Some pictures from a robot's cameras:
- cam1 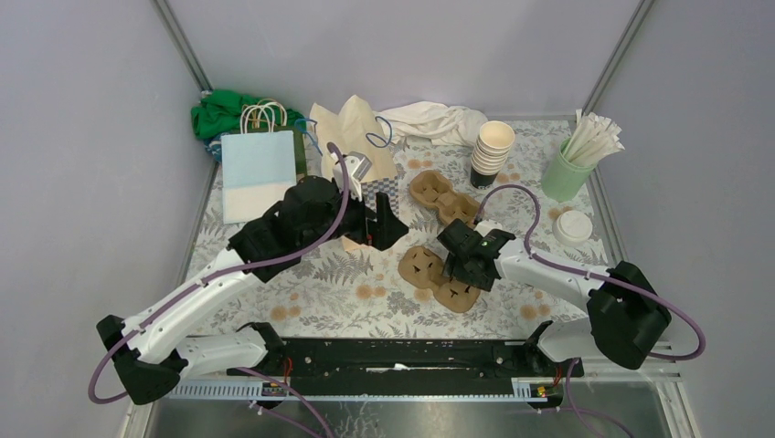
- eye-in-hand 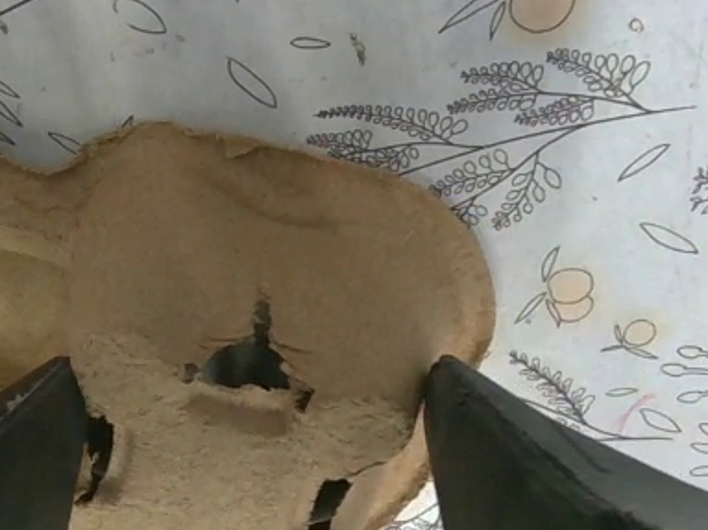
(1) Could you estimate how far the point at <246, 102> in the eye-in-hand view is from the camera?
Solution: Approx. 157 millimeters.
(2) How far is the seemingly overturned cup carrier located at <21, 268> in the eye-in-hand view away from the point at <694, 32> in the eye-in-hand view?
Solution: Approx. 135 millimeters.
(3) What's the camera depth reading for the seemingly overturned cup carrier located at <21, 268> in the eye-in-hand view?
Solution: Approx. 151 millimeters.
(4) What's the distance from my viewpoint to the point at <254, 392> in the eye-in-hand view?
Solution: Approx. 129 millimeters.
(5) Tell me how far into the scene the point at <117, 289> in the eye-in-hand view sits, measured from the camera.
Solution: Approx. 129 millimeters.
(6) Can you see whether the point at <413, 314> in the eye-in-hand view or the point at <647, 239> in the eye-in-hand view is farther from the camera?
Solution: The point at <647, 239> in the eye-in-hand view.
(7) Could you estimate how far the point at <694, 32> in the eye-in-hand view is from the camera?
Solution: Approx. 155 millimeters.
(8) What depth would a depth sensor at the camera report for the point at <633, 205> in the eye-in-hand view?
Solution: Approx. 170 millimeters.
